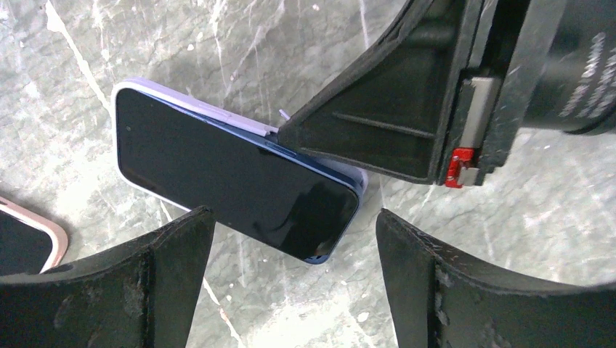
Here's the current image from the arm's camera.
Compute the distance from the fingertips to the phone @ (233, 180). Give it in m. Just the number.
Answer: 0.050
